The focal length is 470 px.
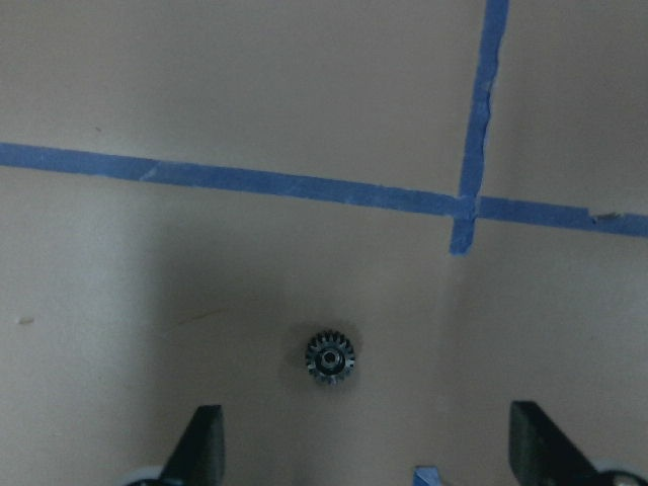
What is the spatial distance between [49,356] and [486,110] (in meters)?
0.225

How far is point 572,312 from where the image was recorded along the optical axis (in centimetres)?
21.4

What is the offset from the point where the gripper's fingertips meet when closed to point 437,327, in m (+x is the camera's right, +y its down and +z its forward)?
(0.038, -0.020, 0.054)

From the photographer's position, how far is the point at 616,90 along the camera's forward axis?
0.665 ft

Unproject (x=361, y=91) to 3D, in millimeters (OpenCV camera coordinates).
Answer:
(15, -66, 202)

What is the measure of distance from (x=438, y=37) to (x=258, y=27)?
7.7 cm

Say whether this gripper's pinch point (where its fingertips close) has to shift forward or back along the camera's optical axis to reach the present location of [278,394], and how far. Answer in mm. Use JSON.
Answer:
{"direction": "forward", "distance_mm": 57}

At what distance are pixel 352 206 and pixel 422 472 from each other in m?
0.130

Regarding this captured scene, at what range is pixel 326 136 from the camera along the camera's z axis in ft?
0.669

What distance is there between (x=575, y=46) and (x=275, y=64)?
0.421 feet

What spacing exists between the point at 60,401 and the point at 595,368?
0.817 ft

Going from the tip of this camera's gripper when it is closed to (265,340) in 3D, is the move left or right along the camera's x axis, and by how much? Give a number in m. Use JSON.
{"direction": "left", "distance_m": 0.040}

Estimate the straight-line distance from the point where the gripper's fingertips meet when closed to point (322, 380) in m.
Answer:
0.052

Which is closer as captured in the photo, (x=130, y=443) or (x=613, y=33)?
(x=613, y=33)

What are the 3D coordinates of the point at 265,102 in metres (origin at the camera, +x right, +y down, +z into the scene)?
(-0.026, -0.061, 0.202)

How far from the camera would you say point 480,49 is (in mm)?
200

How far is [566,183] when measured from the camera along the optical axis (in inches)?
8.16

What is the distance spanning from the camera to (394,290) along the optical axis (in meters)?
0.212

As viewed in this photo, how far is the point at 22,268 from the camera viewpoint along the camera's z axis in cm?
21.0

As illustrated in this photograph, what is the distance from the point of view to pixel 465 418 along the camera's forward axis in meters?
0.220

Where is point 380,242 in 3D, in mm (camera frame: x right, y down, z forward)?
(24, -1, 209)

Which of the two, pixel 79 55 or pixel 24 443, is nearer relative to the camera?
pixel 79 55

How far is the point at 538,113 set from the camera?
0.203m

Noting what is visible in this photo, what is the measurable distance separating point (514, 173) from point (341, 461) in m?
0.154
